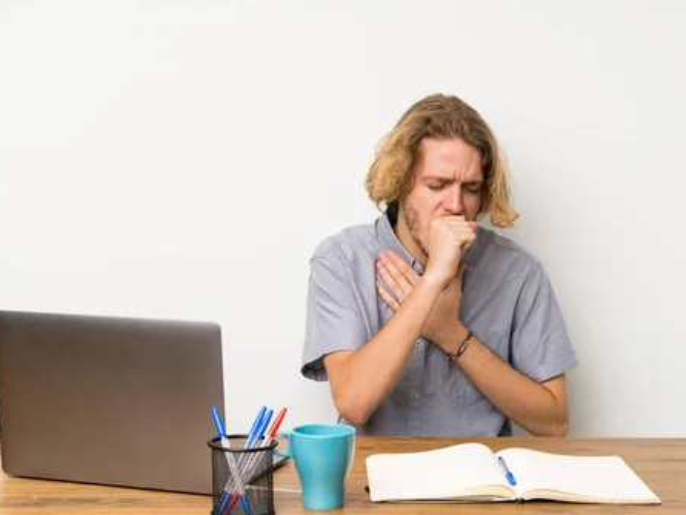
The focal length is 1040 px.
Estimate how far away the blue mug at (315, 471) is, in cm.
136.8
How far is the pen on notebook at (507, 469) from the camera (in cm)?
151.7
